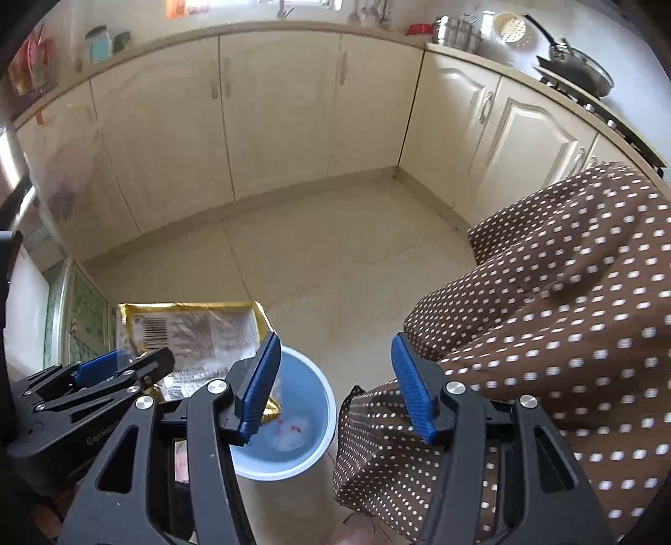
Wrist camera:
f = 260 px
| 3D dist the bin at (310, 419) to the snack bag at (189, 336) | 17.2 inches |
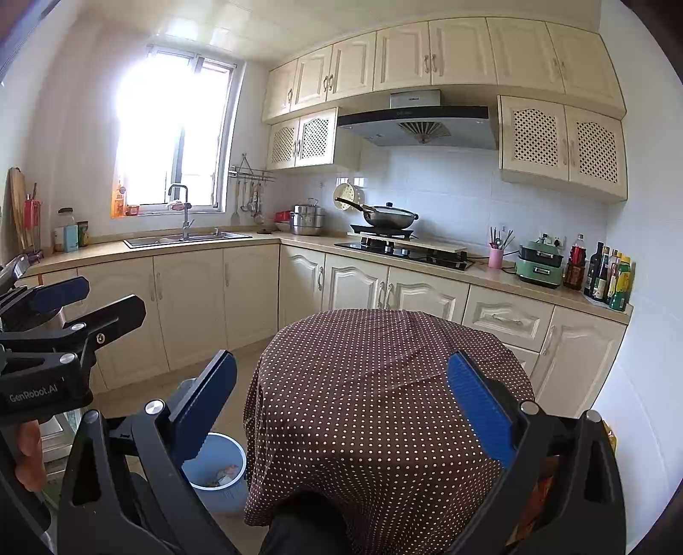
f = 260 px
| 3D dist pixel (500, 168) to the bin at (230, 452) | 67.6 inches |
